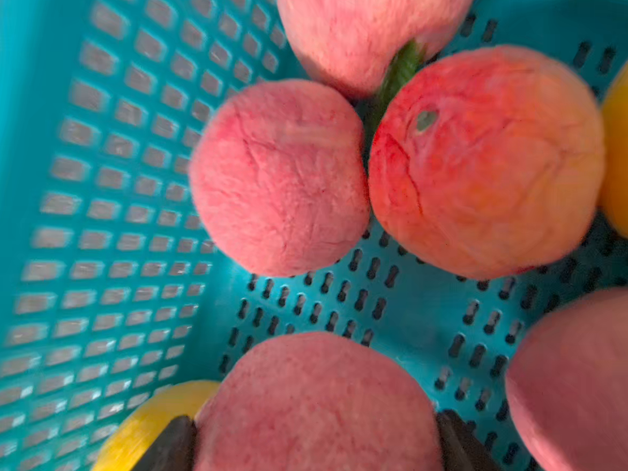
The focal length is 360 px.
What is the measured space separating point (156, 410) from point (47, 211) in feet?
0.26

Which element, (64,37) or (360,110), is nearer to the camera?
(64,37)

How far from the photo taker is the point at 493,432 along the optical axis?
156 mm

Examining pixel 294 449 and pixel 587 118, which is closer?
pixel 294 449

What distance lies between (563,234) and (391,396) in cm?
6.6

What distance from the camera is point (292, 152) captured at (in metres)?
0.11

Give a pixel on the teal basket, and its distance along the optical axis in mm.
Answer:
(57, 265), 116 mm

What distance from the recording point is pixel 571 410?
0.10 meters

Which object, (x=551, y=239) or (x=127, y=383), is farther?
(x=127, y=383)

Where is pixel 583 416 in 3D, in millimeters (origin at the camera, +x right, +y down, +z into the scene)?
(74, 46, 98)

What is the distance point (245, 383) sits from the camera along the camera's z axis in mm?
87

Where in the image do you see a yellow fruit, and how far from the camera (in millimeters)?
(140, 432), 135 millimeters

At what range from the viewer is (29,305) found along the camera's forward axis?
0.11 meters

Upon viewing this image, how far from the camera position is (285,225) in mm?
117

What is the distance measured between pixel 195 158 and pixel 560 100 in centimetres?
10.8

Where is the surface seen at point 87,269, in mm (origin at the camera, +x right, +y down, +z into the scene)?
(-79, 11, 126)

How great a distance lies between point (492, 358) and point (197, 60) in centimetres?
16.4

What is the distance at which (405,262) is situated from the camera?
165mm

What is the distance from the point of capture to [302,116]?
0.12 meters
